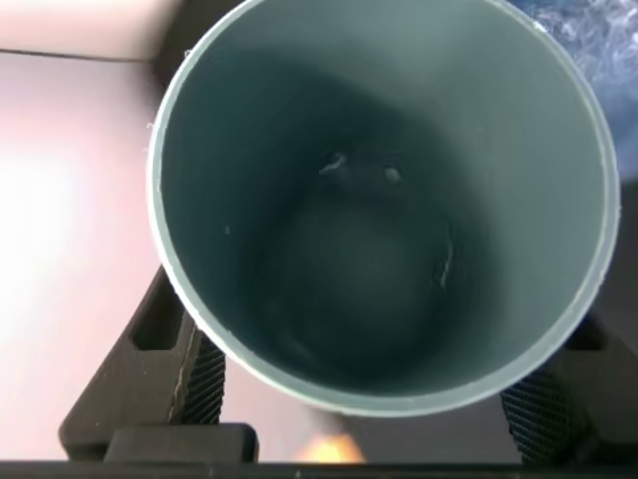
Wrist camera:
Estimate the distance between the camera and the spot at pixel (511, 182). No need to be exact.
97 mm

Can you tell me whether the spot at pixel (129, 178) or the spot at pixel (503, 236) is closer to the camera?
the spot at pixel (503, 236)

Please report the distance between the lens and the spot at pixel (85, 108). No need to be exact.
360 mm

Depth of the spot at pixel (633, 208) from the viewer? No need to be exact.
201 mm

Distance of the spot at pixel (633, 208) relative to the spot at pixel (81, 108)? No need to be exact.
394 mm

Give the depth of the spot at pixel (81, 108) relative to the camera. No need to be exact.
358 mm

What is the distance between the camera and the spot at pixel (109, 75)? No need to be exact.
386 mm

